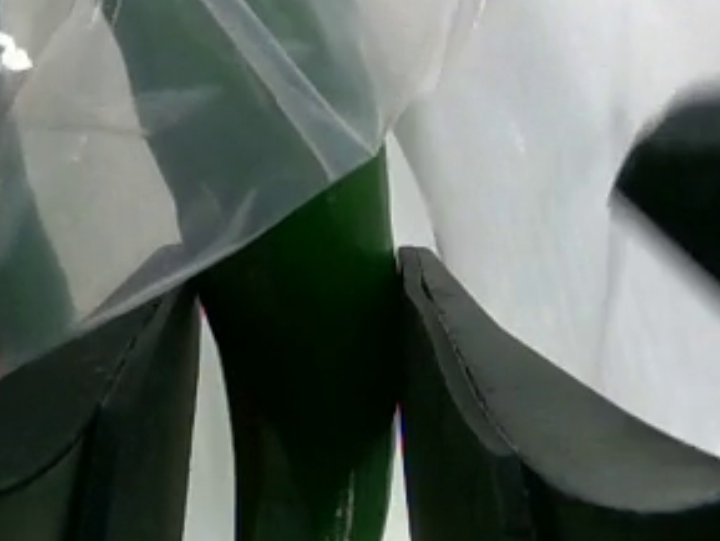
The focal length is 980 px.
Q1. Which object lies further away from the lens, pixel (524, 76) or pixel (168, 494)?
A1. Pixel (524, 76)

Q2. Find the real distance, not the image one, between pixel (521, 23) and pixel (71, 255).
A2. 7.1 inches

Q3. How far away from the viewer does pixel (651, 360) sit?
A3. 12.2 inches

Q4. Ranking pixel (521, 23) and pixel (71, 255) by distance from the camera, which comes out farther?
A4. Pixel (521, 23)

Q5. distance pixel (651, 360) and pixel (524, 76)
A5. 3.7 inches

